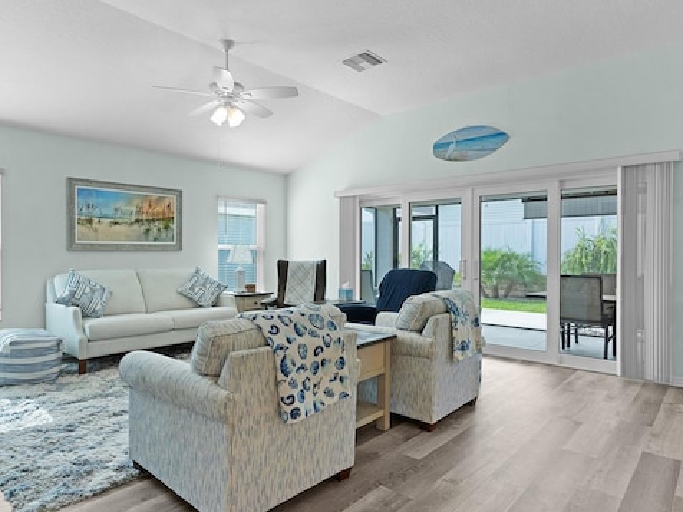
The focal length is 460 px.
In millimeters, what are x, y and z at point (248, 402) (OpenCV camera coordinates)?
(-378, 591, 1825)

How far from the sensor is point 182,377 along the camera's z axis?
192 cm

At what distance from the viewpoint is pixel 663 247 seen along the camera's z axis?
4.29 meters

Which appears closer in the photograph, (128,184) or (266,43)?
(266,43)

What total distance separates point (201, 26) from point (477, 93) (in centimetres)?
317

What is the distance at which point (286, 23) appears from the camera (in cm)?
359

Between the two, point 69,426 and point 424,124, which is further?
point 424,124

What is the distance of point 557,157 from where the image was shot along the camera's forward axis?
4.86m

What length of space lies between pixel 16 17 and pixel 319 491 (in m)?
3.74

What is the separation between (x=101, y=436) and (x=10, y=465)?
19.6 inches

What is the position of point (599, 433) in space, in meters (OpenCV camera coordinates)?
(1.67, 1.16, 3.11)

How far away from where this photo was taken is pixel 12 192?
446 centimetres

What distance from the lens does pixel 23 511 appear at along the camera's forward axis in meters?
1.95

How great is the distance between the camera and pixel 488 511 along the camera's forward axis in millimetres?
2148

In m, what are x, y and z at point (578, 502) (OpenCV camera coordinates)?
(1.12, 1.17, 2.25)

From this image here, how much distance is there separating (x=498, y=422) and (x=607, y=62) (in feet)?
11.7

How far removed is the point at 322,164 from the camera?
6913 mm

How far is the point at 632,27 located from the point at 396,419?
3669 mm

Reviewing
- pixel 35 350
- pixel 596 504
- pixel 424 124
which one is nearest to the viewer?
pixel 596 504

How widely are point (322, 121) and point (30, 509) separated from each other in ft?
16.4

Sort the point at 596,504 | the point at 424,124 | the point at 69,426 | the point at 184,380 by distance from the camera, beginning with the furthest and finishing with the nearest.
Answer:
the point at 424,124, the point at 69,426, the point at 596,504, the point at 184,380

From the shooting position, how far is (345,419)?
2303mm

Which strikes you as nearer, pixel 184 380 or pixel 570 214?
pixel 184 380
